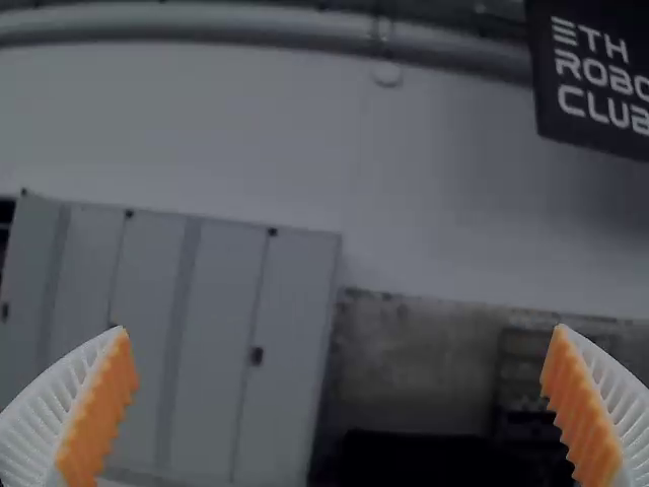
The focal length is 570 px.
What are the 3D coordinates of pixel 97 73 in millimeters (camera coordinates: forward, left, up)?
(2591, 1242, 957)

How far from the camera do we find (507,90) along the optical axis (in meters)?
2.629

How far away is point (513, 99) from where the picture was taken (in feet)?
8.610

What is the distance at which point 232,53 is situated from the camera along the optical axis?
103.03 inches

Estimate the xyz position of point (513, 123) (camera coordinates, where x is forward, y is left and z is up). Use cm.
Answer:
(260.9, -90.8, 65.3)

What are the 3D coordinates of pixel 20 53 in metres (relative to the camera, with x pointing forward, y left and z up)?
(2.606, 1.844, 1.189)

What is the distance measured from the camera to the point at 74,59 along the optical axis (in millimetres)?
2603

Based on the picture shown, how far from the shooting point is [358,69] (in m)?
2.618

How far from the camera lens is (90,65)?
2.598 metres

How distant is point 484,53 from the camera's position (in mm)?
2490

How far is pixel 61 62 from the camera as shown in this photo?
259.9cm

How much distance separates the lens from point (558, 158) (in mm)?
2598
